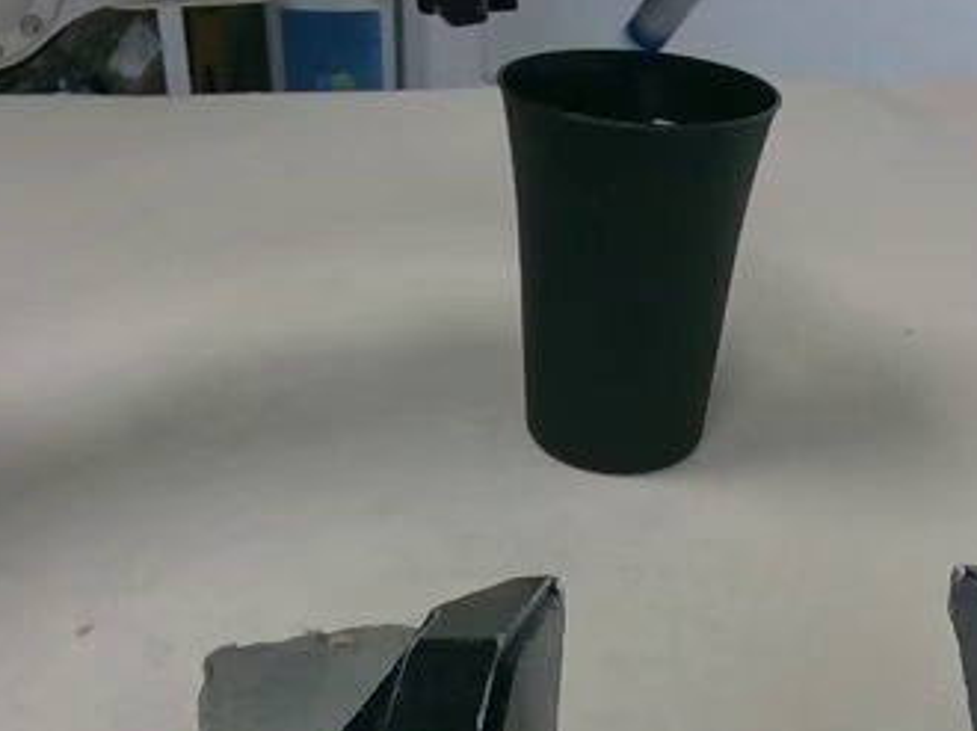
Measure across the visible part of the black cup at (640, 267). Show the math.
Actual size ≈ 12.3 cm
Edges: (640, 54), (640, 472)
Apparent size = 472 - 54 = 418 px
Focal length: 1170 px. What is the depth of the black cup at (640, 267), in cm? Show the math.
Distance from the camera = focal length · actual size / apparent size = 1170 · 12.3 / 418 = 34.4 cm
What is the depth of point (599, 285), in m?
0.32
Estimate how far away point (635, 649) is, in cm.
28.8
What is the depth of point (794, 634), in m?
0.30
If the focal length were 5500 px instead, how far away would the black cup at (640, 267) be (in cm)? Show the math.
Distance from the camera = focal length · actual size / apparent size = 5500 · 12.3 / 418 = 161.8 cm
